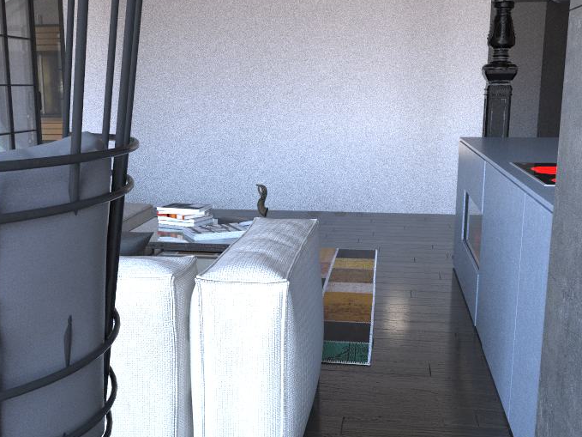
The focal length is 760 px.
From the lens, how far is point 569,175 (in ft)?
6.21

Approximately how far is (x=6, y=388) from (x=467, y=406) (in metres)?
2.25

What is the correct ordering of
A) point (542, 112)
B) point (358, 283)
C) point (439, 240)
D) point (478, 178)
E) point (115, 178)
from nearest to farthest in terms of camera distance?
point (115, 178) → point (478, 178) → point (358, 283) → point (439, 240) → point (542, 112)

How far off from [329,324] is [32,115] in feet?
12.4

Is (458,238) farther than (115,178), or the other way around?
(458,238)

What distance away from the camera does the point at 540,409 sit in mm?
2105

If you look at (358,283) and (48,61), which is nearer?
(358,283)

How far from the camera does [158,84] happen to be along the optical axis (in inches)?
287

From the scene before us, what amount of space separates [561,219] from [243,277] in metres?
0.83

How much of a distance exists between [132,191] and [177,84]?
114 cm

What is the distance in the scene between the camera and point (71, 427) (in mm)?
976

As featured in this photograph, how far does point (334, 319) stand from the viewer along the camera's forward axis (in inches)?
152

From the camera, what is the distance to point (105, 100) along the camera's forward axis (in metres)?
1.22

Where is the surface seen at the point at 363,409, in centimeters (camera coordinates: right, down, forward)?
(26, 70, 279)

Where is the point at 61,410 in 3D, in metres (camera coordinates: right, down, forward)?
(-0.30, 0.25, 0.95)

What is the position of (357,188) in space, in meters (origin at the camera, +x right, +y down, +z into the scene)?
(0.62, -0.28, 7.22)

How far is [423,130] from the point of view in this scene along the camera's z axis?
23.2ft

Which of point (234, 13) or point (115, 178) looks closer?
point (115, 178)

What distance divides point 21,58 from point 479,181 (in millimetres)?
4070

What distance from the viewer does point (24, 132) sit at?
6213mm

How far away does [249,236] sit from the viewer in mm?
2667

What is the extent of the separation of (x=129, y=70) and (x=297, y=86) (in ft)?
20.5

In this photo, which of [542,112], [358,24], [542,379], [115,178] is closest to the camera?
[115,178]
